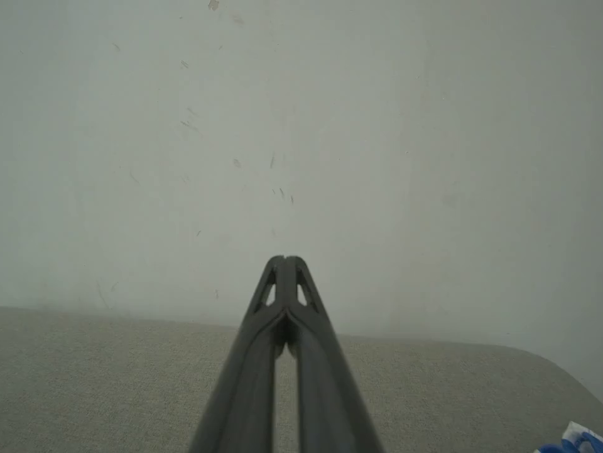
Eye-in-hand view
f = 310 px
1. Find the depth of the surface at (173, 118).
0.495 m, roughly.
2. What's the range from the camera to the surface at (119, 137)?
It's roughly 0.509 m from the lens.
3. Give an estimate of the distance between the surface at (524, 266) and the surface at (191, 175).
Roughly 0.575 m.
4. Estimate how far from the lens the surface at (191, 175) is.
About 0.518 m from the camera.
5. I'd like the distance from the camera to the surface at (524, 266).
Depth: 0.516 m.
